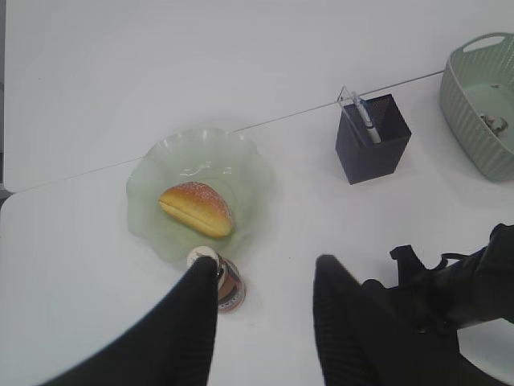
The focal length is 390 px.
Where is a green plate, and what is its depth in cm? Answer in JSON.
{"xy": [242, 161], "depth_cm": 61.5}
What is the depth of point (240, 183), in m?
0.62
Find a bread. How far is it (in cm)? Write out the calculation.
Location: (196, 210)
Edge pixels: (167, 189), (233, 224)
Span in pixels = √((233 - 167)² + (224 - 189)²) = 75 px
Actual span ≈ 10.8 cm
Distance from the camera = focal length × actual span / span in pixels = 390 × 10.8 / 75 = 56.2 cm
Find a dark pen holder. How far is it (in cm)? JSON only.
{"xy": [368, 142], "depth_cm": 54.4}
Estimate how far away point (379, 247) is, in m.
0.56
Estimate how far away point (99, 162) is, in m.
0.68
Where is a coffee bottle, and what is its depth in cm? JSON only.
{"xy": [229, 289], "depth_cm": 46.1}
